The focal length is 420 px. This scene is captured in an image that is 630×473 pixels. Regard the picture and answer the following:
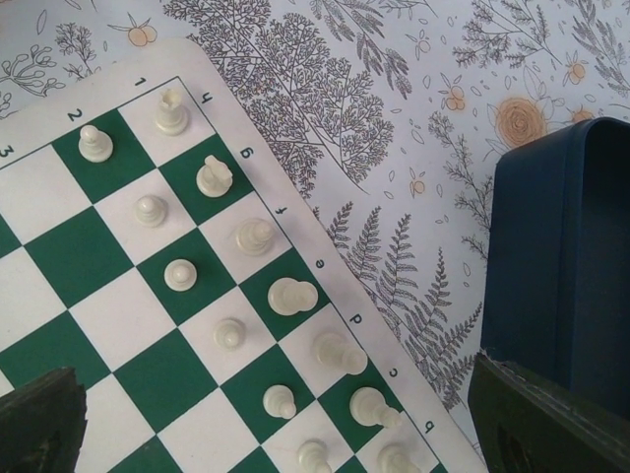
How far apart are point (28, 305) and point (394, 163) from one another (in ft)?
0.693

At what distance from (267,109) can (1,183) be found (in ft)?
0.461

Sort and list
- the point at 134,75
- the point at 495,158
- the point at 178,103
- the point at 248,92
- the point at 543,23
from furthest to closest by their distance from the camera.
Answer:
the point at 543,23 > the point at 495,158 > the point at 248,92 > the point at 134,75 > the point at 178,103

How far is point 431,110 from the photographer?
275mm

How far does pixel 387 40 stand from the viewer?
271mm

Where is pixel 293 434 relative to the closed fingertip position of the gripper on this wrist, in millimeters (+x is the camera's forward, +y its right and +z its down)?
(124, -5, 68)

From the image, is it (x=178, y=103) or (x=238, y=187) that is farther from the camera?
(x=238, y=187)

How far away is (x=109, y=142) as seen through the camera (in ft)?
0.665

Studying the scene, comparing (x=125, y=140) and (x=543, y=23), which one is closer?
(x=125, y=140)

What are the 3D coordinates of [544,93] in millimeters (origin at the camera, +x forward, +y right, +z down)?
(307, 158, -99)

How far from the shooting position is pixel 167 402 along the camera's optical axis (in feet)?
0.658

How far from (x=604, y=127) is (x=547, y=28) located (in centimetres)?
11.5

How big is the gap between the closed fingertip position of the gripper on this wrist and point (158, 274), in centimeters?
13.4

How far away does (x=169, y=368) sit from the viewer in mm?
203

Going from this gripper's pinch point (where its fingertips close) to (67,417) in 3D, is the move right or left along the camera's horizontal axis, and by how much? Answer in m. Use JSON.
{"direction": "left", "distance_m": 0.046}

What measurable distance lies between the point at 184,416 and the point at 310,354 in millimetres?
71

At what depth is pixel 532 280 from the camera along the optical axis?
0.777 ft

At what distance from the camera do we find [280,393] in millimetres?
213

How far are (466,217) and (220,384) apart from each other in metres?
0.178

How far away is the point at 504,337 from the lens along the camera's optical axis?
0.812 ft

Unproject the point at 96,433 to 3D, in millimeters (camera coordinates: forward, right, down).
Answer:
(188, -103, 92)

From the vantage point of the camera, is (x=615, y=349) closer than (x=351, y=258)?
No

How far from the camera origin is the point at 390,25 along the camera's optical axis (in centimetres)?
27.3

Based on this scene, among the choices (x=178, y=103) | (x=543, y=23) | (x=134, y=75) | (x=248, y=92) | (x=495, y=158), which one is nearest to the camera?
(x=178, y=103)

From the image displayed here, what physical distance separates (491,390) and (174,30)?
0.230 m

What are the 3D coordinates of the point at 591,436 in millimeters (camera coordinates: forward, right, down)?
(67, 41, 30)

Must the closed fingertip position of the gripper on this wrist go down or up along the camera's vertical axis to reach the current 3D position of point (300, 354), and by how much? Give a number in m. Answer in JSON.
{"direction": "down", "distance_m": 0.028}
